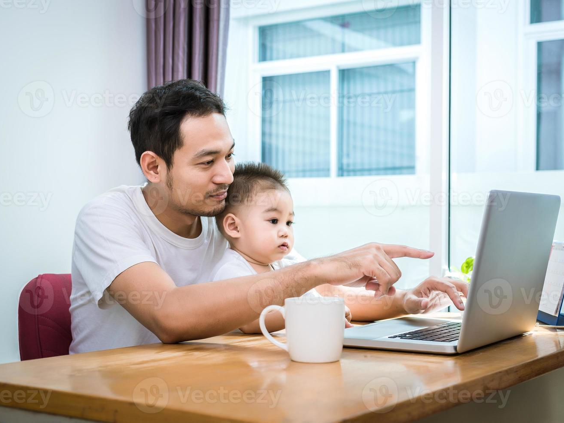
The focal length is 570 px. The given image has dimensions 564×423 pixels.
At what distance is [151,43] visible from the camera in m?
2.94

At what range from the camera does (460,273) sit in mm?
2244

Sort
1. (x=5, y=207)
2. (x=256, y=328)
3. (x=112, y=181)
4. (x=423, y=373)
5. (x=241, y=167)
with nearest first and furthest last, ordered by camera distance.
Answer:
(x=423, y=373)
(x=256, y=328)
(x=241, y=167)
(x=5, y=207)
(x=112, y=181)

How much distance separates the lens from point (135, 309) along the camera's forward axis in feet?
3.64

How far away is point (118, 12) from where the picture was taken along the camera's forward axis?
9.26 feet

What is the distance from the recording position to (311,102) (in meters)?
3.00

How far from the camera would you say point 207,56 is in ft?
9.57

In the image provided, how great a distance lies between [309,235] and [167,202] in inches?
58.5

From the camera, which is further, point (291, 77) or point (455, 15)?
point (291, 77)

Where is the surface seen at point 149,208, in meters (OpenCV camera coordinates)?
(-0.34, -0.01, 1.45)

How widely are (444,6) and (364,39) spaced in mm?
496

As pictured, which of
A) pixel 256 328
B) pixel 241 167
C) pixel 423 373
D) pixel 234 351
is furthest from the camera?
pixel 241 167

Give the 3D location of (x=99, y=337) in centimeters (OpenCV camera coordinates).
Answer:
(-43, 30, 136)

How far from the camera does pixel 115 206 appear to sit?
1348 millimetres

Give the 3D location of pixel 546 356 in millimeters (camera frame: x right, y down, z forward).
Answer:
(426, 233, 908)

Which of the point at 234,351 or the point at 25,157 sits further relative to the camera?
the point at 25,157

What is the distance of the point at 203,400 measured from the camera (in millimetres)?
623

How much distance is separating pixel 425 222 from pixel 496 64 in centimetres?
74

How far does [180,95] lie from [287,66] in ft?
5.51

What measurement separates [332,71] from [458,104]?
0.72 m

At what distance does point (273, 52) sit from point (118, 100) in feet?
2.85

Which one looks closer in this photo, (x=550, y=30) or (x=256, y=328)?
(x=256, y=328)

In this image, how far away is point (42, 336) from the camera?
138 centimetres
